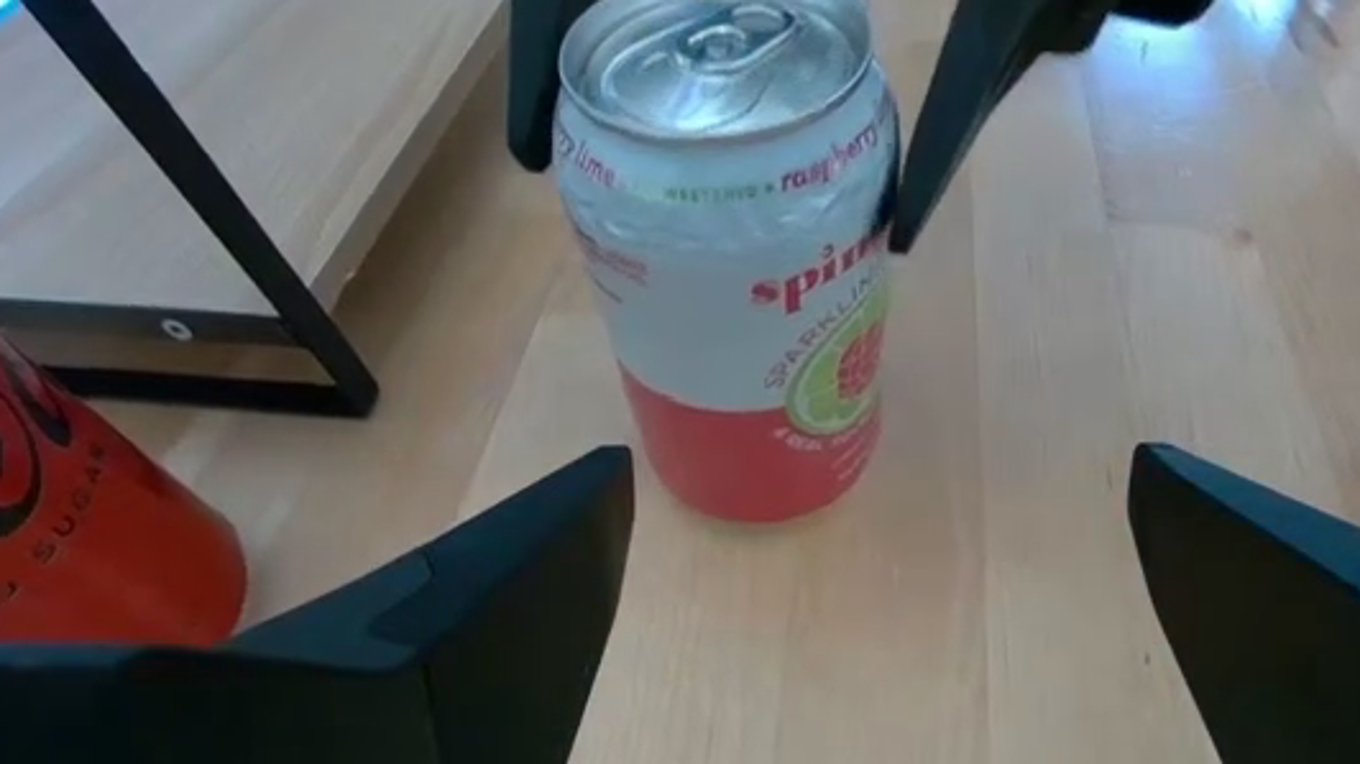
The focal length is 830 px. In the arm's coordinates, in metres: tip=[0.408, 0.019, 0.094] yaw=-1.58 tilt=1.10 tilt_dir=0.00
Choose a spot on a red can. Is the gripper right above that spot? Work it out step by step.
Red can: at (106, 565)
Going straight down, the gripper lands at: (853, 730)
Offset right in the picture ≈ -0.148 m
Offset up in the picture ≈ 0.017 m
Picture right, in the arm's axes = (cos(yaw), sin(yaw)) = (cos(-1.58), sin(-1.58)) = (-0.009, -1.000)
Picture up, in the arm's axes = (-sin(yaw), cos(yaw)) = (1.000, -0.009)
Move = offset right × picture right + offset up × picture up = -0.148 × (-0.009, -1.000) + 0.017 × (1.000, -0.009) = (0.018, 0.148) m
New position = tip + move = (0.408, 0.019) + (0.018, 0.148) = (0.426, 0.167) m
Length of the move = √(0.018² + 0.148²) = 0.149 m
Lined up (within 0.02 m)? 0.149 ≥ 0.02, so no
